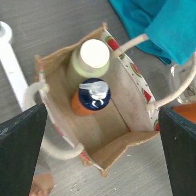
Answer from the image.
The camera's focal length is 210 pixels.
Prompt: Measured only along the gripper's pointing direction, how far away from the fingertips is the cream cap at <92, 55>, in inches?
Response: 6.7 inches

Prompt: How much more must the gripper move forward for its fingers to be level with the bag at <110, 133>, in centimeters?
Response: 13.8 centimeters

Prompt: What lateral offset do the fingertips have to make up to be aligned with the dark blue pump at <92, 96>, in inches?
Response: 0.7 inches to the left

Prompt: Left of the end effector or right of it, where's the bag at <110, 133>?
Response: right

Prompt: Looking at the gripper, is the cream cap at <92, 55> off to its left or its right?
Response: left

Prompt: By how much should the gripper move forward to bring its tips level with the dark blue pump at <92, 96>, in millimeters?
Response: 112 millimeters

